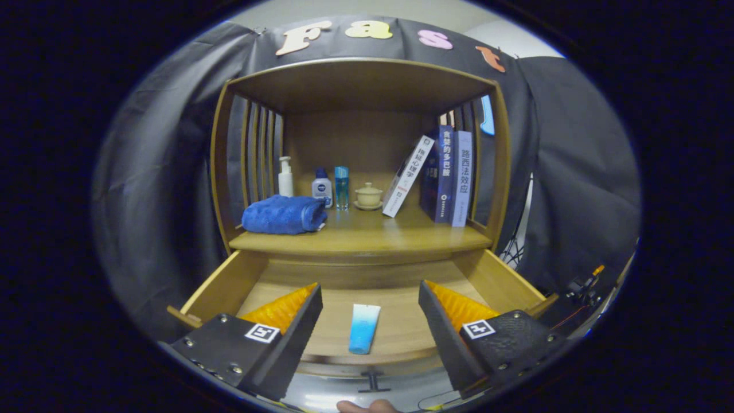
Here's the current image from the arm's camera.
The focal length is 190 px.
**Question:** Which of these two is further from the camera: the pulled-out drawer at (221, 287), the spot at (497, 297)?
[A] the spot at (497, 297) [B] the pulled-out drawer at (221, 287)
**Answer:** A

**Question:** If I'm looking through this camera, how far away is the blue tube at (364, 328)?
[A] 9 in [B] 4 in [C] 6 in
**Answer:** A

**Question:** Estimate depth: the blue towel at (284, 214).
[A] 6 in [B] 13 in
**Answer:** B

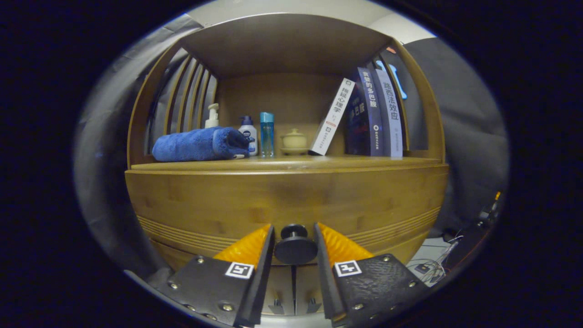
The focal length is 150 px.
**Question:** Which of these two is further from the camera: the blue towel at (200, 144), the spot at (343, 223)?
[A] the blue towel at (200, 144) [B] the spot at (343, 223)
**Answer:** A

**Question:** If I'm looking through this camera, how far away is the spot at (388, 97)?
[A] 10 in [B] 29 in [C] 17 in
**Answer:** A

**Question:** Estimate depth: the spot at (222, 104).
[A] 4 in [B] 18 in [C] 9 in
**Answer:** B

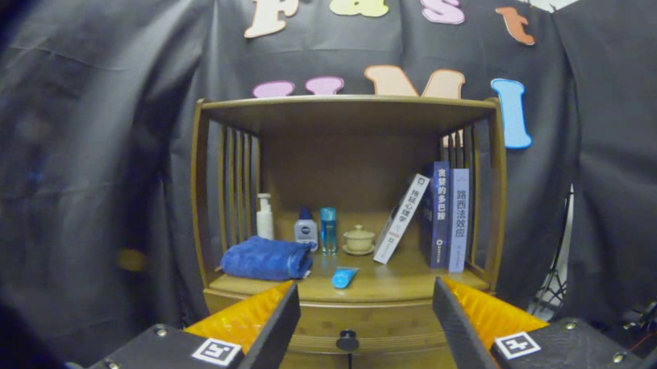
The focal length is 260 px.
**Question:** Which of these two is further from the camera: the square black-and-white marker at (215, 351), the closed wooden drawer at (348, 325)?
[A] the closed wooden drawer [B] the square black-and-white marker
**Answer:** A

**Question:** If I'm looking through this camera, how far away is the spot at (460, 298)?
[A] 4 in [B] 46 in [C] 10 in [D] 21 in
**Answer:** A

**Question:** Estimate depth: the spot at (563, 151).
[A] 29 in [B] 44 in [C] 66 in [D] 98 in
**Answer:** A

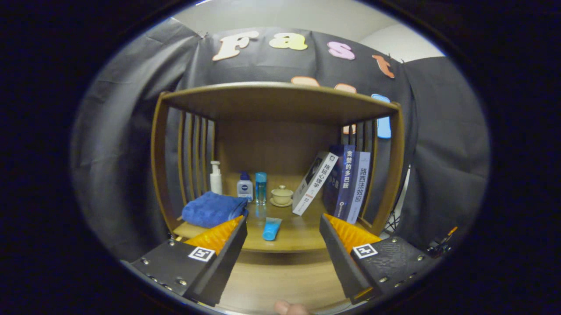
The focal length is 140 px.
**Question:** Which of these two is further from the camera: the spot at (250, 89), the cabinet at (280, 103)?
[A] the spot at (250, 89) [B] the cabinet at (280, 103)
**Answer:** B

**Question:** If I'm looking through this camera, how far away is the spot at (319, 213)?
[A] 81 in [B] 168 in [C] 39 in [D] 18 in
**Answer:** D

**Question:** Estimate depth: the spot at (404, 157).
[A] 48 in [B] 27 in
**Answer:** B

